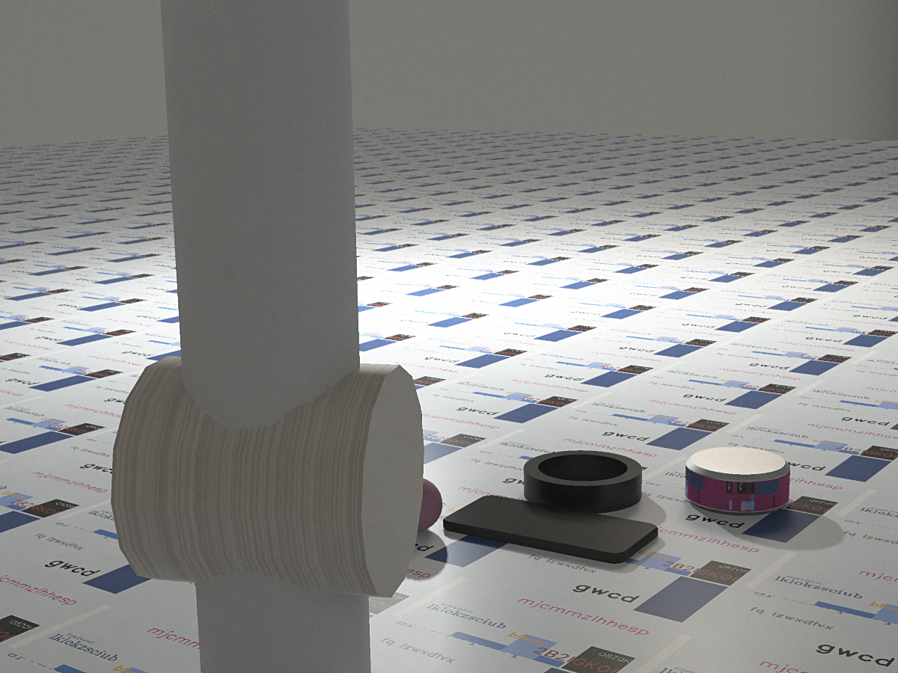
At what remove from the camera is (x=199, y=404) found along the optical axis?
61.2 centimetres

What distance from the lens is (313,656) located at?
63.0cm

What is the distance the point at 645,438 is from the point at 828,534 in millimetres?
291

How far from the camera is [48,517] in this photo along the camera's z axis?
111.6cm

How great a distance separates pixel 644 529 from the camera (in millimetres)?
1039

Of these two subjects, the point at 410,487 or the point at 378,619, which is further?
the point at 378,619

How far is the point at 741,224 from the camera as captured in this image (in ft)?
9.469

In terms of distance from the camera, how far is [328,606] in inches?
24.76

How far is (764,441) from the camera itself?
1295 millimetres

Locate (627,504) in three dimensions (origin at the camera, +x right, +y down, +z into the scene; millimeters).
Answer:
(147, 139, 1113)

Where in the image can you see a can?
(737, 481)

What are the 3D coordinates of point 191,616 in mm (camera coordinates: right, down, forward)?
(-175, 190, 913)

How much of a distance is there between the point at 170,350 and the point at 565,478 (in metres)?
0.734

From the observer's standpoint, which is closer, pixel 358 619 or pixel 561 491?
pixel 358 619

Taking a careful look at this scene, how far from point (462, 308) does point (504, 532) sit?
0.977 meters

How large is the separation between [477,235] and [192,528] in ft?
7.226

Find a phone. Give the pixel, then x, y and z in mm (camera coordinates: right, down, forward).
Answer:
(552,529), at (80, 149, 1044)

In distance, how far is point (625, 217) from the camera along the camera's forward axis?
3050 millimetres
